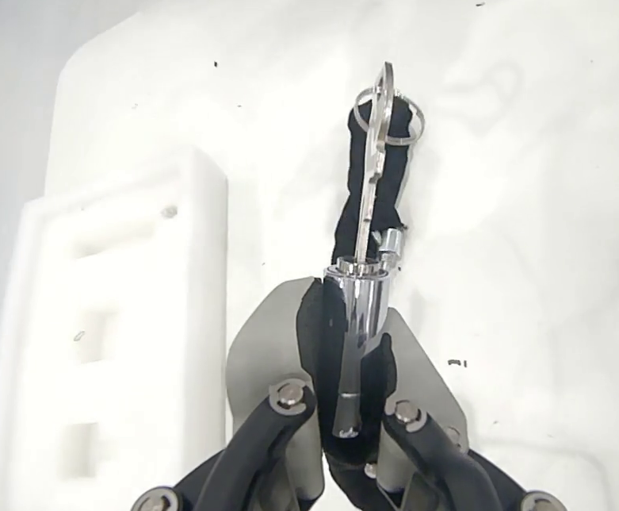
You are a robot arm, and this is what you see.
distance from the chrome lock cylinder @ [362, 297] to the spot at [499, 373] is roughly 0.163 meters
The spot at [499, 373] sits 0.218 meters from the camera.
In this image, the depth of the chrome lock cylinder @ [362, 297] is roughly 0.107 meters.
